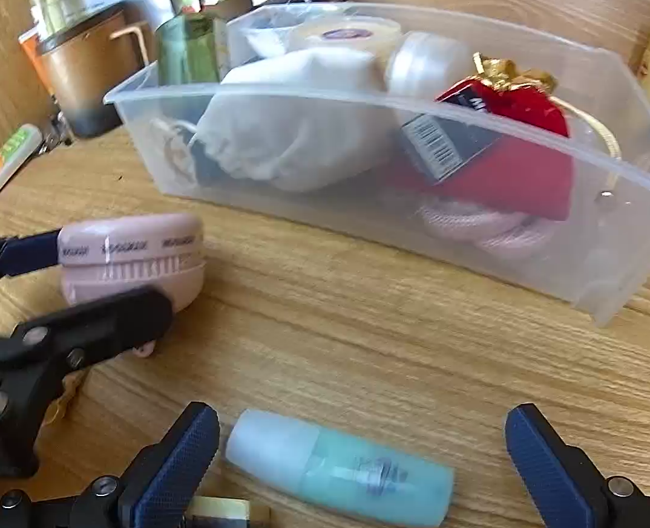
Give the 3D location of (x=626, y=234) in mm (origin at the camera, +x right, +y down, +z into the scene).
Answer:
(100, -13, 95)

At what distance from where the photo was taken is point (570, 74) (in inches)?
7.22

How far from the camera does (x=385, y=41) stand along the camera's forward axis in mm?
176

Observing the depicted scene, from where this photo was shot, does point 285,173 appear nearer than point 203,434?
No

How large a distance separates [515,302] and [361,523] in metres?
0.106

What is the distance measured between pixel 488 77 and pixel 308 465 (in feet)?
0.591

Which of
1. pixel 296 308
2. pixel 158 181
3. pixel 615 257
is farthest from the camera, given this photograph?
pixel 158 181

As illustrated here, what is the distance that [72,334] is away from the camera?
0.086 meters

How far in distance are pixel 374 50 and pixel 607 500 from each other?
0.678ft

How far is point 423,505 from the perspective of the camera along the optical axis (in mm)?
88

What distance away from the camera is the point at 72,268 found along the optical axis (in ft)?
0.372

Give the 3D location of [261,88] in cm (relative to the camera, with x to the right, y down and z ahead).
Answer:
(-2.4, -6.4, 12.4)

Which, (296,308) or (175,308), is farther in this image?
(296,308)

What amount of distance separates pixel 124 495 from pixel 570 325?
0.166 metres

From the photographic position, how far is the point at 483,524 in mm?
90

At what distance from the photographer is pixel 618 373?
114mm

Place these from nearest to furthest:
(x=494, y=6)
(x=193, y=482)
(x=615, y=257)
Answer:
(x=193, y=482)
(x=615, y=257)
(x=494, y=6)

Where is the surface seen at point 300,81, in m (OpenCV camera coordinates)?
(-0.010, -0.064, 0.120)

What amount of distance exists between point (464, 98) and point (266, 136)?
0.279ft

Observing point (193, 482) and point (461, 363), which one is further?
point (461, 363)

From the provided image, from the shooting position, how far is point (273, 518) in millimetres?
100

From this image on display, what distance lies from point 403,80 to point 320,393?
0.154 m

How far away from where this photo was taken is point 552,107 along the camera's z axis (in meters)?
0.133
